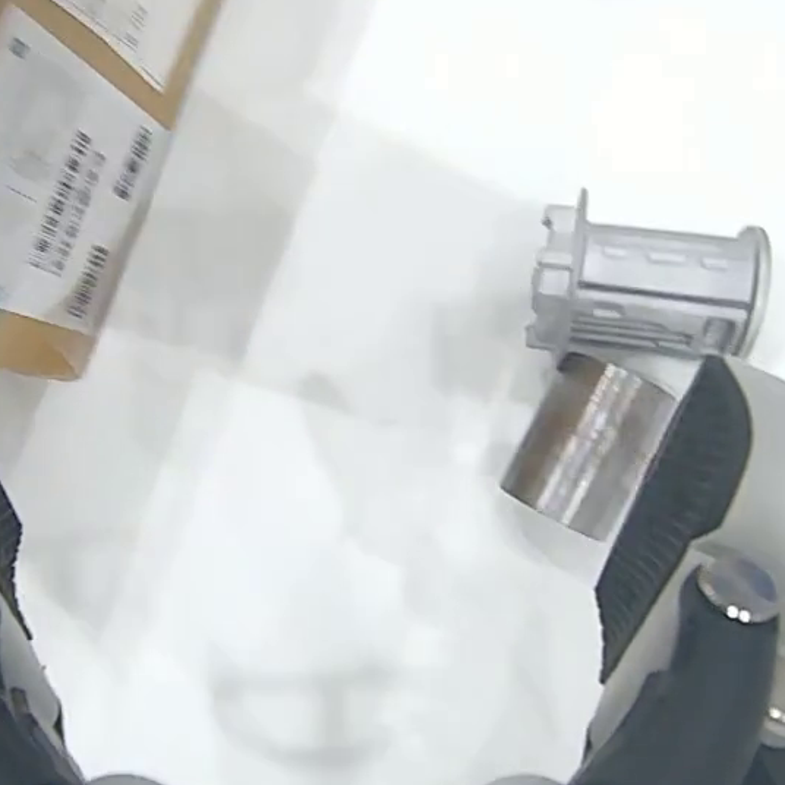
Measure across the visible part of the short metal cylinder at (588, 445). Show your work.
Real size ≈ 5.3 cm
Opposite edges: (553, 520), (625, 370)
Apparent size = sqrt((625 - 553)^2 + (520 - 370)^2) = 166 px
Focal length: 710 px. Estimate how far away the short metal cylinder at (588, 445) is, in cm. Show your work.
Depth = focal length * real size / apparent size = 710 * 5.3 / 166 = 22.7 cm
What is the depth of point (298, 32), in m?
0.314
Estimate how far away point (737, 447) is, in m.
0.084
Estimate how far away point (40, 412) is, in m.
0.329
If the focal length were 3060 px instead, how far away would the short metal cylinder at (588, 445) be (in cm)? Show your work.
Depth = focal length * real size / apparent size = 3060 * 5.3 / 166 = 97.7 cm
